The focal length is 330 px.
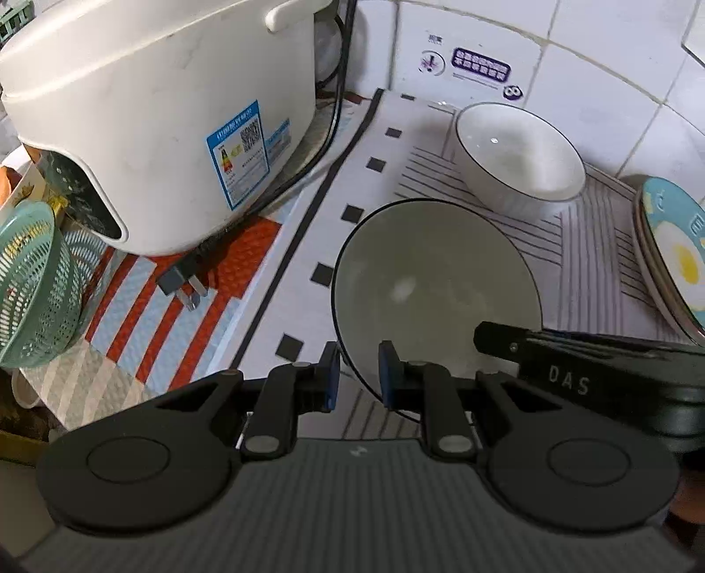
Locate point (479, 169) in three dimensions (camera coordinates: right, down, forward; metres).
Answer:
(0.084, -0.077, 0.208)

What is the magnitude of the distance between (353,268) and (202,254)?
12.1cm

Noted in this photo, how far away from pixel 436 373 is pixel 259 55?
0.604 ft

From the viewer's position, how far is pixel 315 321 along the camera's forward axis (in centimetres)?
21.2

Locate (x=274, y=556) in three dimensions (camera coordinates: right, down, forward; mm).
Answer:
(-12, 40, 35)

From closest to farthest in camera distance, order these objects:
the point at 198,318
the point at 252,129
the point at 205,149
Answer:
the point at 205,149 < the point at 252,129 < the point at 198,318

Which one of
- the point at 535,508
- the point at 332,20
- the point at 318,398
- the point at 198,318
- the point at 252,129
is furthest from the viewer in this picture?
the point at 332,20

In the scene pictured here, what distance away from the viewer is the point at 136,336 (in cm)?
20.4

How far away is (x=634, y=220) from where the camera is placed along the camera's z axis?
228 millimetres

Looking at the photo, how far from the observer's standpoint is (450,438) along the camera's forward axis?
0.204 feet

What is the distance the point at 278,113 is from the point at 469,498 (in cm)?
22.9

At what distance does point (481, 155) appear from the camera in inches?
10.40

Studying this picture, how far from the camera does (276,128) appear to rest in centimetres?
20.9

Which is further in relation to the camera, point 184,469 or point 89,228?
point 89,228

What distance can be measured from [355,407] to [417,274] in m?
0.09

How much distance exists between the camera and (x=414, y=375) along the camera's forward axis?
97 mm

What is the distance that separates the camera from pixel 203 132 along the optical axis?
5.90 inches

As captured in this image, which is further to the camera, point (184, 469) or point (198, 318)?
point (198, 318)

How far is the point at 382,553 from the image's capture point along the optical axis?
0.04 metres

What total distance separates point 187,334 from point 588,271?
322mm

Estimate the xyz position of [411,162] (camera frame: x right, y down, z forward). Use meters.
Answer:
(0.048, -0.105, 0.277)

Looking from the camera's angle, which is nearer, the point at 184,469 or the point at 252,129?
the point at 184,469

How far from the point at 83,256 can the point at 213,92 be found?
0.710 ft
